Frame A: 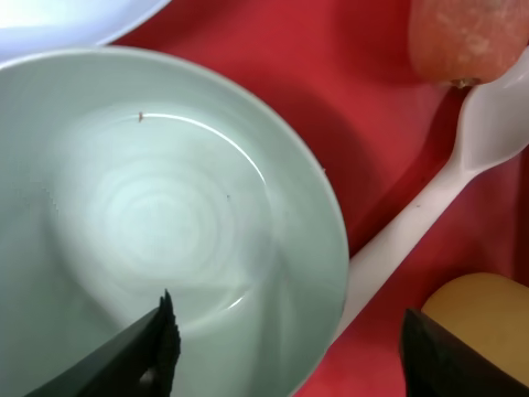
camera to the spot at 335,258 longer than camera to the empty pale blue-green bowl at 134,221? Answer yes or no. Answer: no
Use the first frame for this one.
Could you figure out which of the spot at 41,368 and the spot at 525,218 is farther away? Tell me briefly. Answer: I think the spot at 525,218.
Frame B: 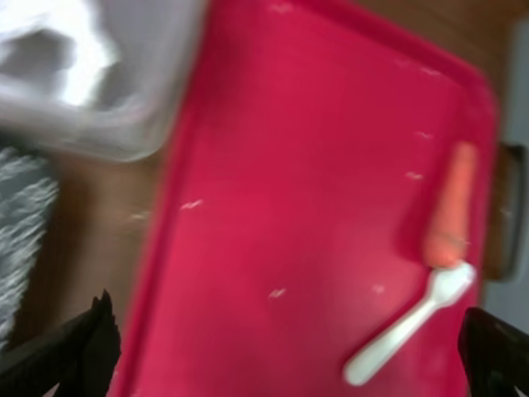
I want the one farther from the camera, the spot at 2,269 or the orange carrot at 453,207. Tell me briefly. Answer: The more distant is the orange carrot at 453,207.
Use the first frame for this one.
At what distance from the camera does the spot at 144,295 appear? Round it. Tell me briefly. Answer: 0.15 meters.
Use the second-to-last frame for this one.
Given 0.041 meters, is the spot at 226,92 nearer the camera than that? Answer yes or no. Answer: no
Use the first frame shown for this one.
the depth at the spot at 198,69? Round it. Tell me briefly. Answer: Estimated at 0.09 meters.
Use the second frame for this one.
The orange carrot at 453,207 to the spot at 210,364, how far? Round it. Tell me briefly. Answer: It's about 0.24 meters.
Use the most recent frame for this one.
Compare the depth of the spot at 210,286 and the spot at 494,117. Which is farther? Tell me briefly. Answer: The spot at 494,117 is the farther one.
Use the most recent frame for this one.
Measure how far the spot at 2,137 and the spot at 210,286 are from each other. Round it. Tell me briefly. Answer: About 0.16 meters, straight-line.
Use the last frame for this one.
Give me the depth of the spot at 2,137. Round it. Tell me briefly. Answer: Close to 0.23 meters.
